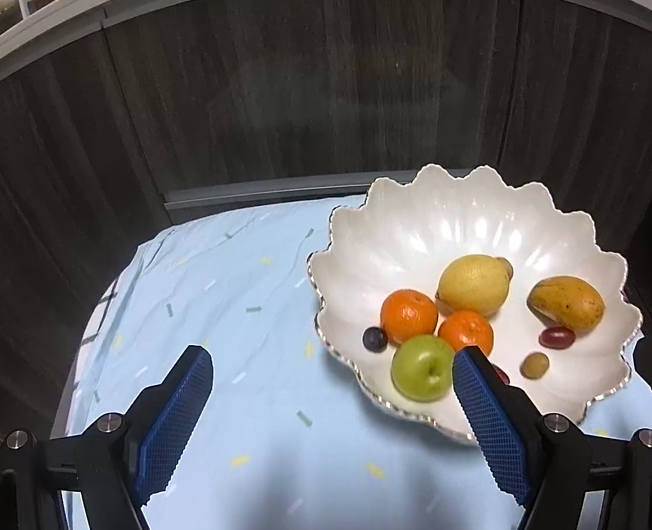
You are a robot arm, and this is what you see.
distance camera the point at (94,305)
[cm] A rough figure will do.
82 centimeters.
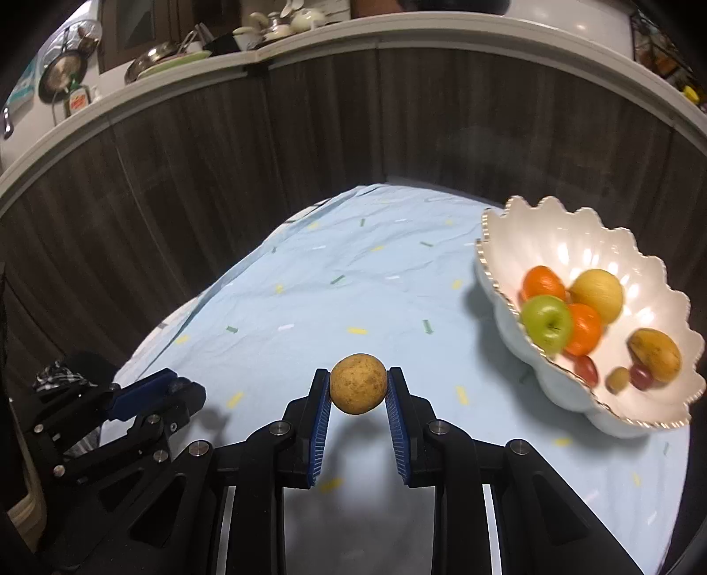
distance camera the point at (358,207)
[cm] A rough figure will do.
37 centimeters.
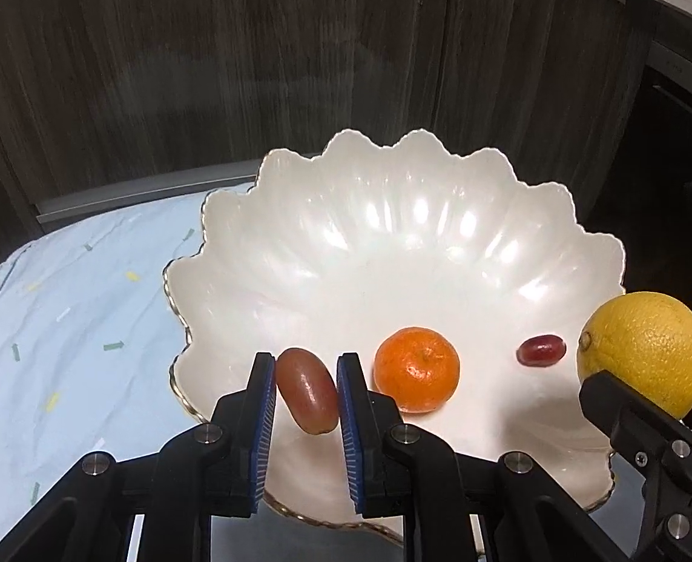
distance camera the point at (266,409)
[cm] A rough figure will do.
9 centimeters.
